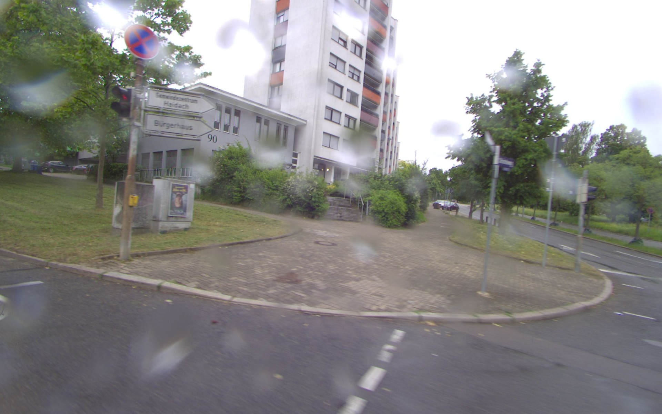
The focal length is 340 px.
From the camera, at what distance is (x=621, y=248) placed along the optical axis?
78.0ft

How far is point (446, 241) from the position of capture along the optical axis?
16.1 metres

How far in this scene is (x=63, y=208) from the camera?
12.2m

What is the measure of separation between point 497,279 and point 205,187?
2018 centimetres

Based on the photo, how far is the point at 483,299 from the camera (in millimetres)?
6716

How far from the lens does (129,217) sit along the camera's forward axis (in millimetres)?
6310

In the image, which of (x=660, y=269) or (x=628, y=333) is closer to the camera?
(x=628, y=333)

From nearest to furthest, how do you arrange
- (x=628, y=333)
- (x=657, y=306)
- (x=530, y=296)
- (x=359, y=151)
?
(x=628, y=333) < (x=530, y=296) < (x=657, y=306) < (x=359, y=151)

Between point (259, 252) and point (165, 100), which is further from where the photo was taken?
point (259, 252)

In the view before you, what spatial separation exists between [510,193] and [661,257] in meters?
10.0

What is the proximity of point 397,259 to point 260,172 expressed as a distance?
1402 cm

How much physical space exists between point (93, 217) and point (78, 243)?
14.4ft

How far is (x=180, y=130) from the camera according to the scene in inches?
256

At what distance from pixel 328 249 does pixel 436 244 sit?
257 inches

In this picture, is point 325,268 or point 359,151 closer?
point 325,268

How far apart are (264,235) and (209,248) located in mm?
2463

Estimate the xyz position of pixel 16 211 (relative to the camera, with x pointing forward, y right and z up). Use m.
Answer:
(10.52, -9.78, 0.14)

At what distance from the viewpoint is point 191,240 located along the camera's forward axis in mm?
8536

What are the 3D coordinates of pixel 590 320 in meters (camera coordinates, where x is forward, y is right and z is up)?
(6.43, 4.87, -1.89)

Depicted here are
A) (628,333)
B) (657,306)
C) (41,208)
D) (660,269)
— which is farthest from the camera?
(660,269)

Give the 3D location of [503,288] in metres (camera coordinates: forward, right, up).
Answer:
(7.99, 4.02, -1.63)

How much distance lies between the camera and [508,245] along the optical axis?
50.0 feet

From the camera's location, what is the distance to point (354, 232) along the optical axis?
1550cm
